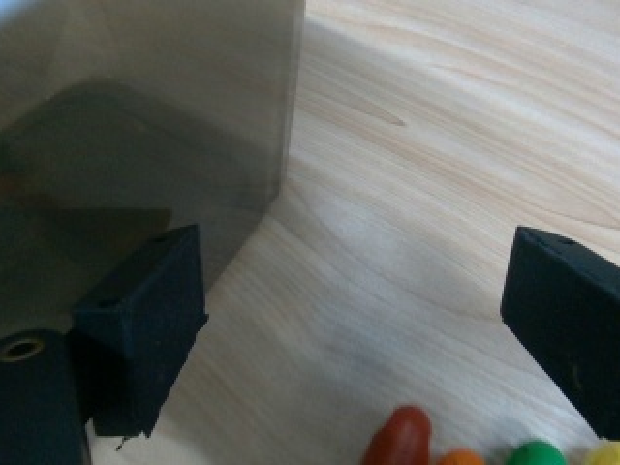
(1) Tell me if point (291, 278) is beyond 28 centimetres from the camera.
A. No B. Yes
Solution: A
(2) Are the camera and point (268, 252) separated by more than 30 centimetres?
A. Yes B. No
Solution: B
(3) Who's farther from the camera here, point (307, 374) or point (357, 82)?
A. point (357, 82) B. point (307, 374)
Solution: A
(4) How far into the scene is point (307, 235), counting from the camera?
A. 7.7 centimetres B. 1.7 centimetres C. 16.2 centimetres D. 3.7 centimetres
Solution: C
